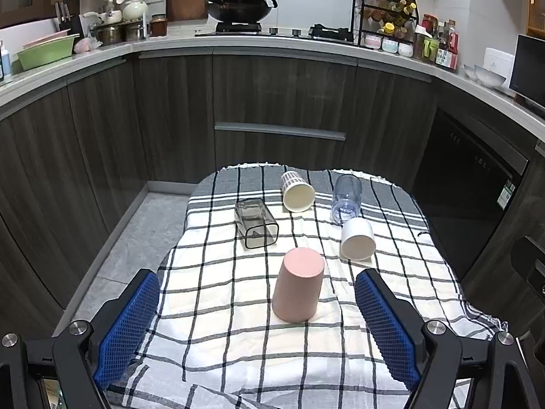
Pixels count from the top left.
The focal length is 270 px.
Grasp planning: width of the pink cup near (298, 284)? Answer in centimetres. 6.4
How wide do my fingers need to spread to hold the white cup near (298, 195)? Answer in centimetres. 7.6
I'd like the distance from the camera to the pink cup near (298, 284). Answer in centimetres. 35.0
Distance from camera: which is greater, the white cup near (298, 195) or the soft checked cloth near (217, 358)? white cup
